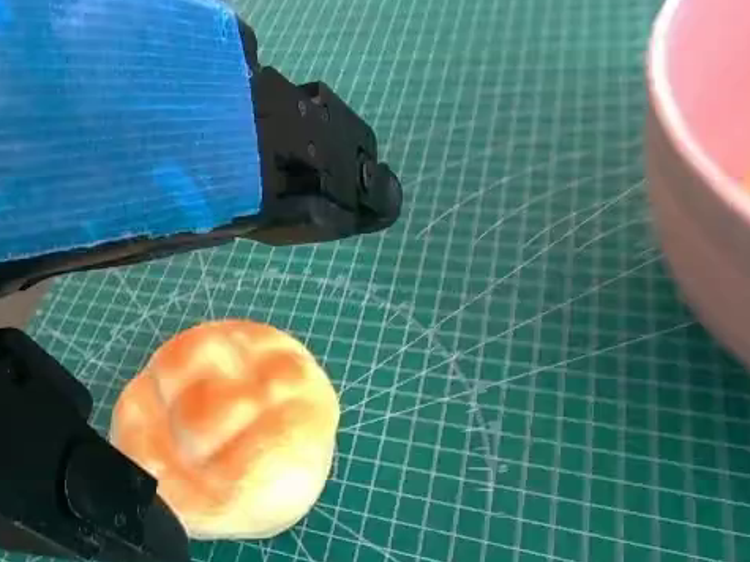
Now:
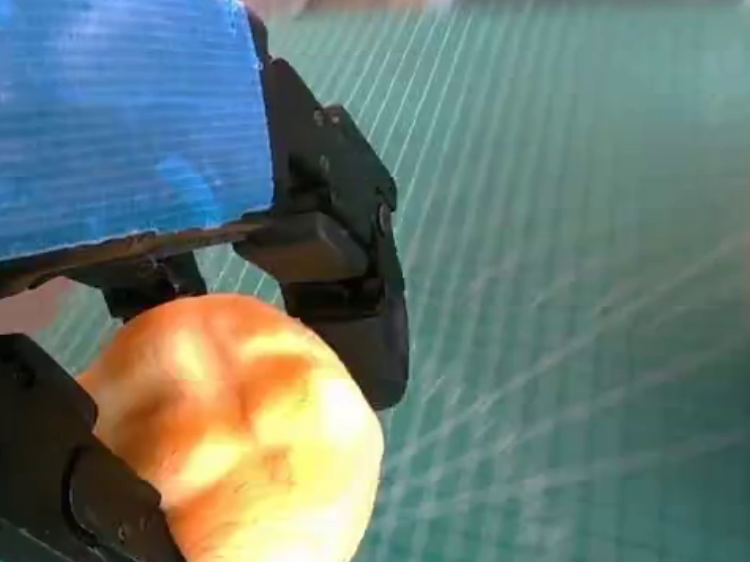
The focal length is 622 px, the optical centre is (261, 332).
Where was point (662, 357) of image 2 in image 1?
[590, 274]
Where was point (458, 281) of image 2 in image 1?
[416, 220]
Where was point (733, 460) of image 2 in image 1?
[645, 355]
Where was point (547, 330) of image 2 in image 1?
[493, 258]
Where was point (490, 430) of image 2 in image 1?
[444, 345]
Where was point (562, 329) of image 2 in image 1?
[507, 256]
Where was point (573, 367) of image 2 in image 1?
[515, 287]
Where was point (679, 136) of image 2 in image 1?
[613, 77]
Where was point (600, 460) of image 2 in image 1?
[537, 363]
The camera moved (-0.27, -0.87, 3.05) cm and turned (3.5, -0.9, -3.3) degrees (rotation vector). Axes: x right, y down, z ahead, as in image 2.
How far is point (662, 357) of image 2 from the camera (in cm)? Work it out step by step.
Match in image 1: (590, 274)
Lens distortion: small
With the camera's turn undone = (590, 274) rotated by (-3.5, 0.9, 3.3) degrees = (603, 331)
Shift in x = 603 - 662 = -59 px
Pixels from centre = 603 - 261 = 342 px
Depth = (focal length · move right - pixels from centre · move ahead) / shift = (622 · (-0.27) - 342 · 3.05) / (-59) = (-167.94 - 1043.1) / (-59) = -1211.04 / (-59) = 20.5 cm
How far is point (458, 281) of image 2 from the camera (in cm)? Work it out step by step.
Match in image 1: (416, 220)
Lens distortion: small
With the camera's turn undone = (416, 220) rotated by (-3.5, 0.9, 3.3) degrees = (430, 268)
Shift in x = 430 - 458 = -28 px
Pixels from centre = 430 - 261 = 169 px
Depth = (focal length · move right - pixels from centre · move ahead) / shift = (622 · (-0.27) - 169 · 3.05) / (-28) = (-167.94 - 515.45) / (-28) = -683.39 / (-28) = 24.4 cm
